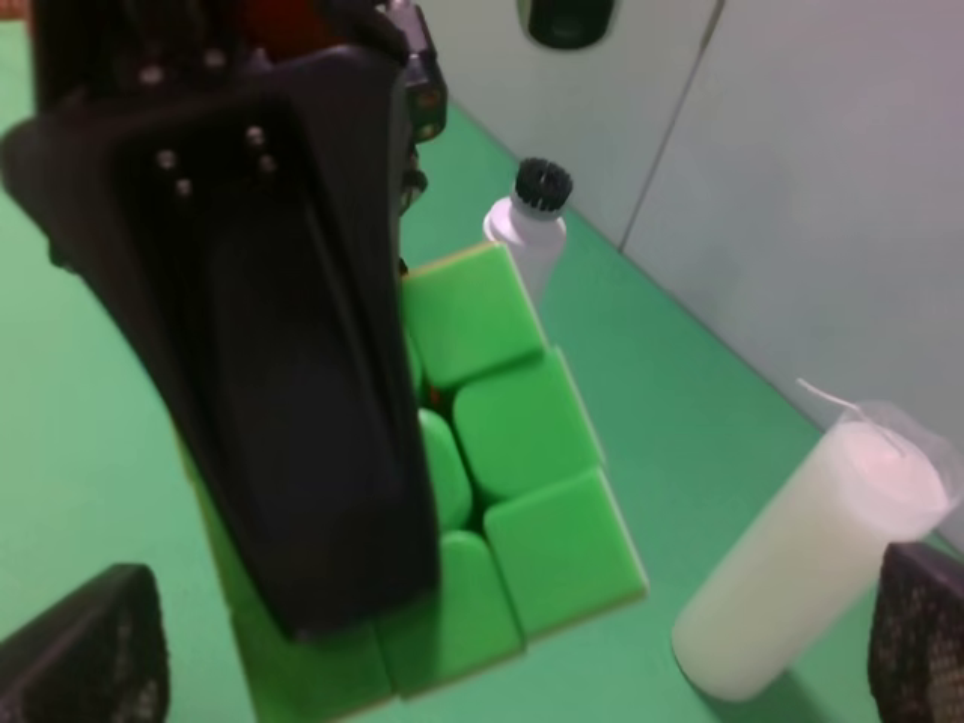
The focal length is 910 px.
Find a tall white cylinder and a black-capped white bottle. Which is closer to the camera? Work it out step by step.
Tall white cylinder: pixel (806, 565), depth ≈ 33.9 cm
Black-capped white bottle: pixel (527, 226), depth ≈ 42.6 cm
Depths: 33.9 < 42.6
Closer: tall white cylinder
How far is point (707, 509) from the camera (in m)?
0.506
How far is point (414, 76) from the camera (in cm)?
17.0
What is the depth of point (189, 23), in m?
0.119
